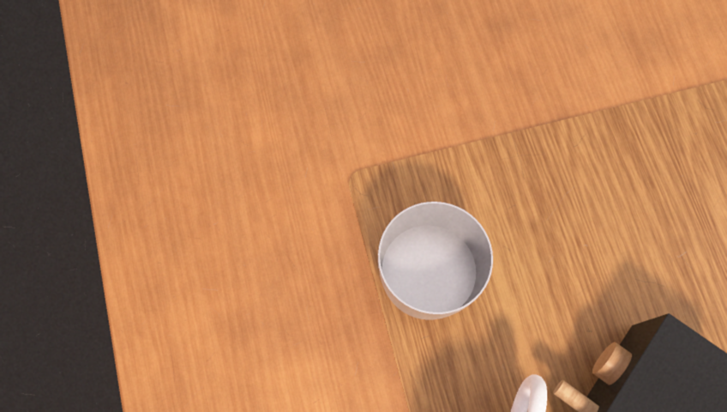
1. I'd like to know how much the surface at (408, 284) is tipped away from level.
About 0°.
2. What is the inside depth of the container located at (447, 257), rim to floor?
About 2 inches.
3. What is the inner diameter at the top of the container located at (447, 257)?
About 3 inches.
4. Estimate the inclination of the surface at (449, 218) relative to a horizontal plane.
About 86°.
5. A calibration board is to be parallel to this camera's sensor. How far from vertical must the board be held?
About 73°.
